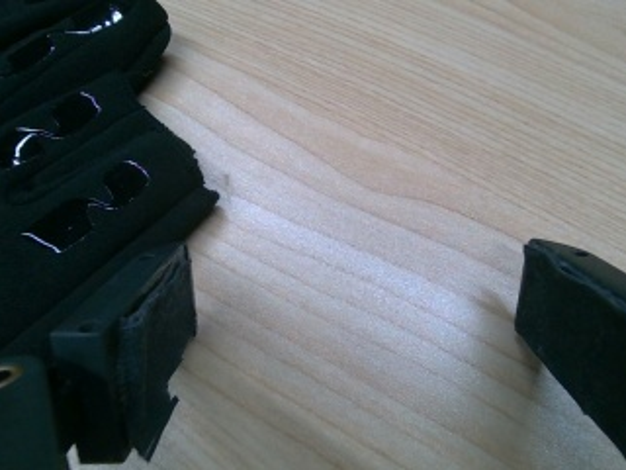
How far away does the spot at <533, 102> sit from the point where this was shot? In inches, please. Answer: Estimated at 5.5 inches.
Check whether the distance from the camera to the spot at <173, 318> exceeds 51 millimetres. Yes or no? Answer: Yes
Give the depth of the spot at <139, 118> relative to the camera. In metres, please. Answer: It's roughly 0.121 metres from the lens.
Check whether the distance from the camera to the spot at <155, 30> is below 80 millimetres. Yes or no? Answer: No
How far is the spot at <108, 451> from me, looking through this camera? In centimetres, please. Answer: That's 6.1 centimetres.
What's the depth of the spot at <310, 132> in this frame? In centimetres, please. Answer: 13.3 centimetres, roughly.
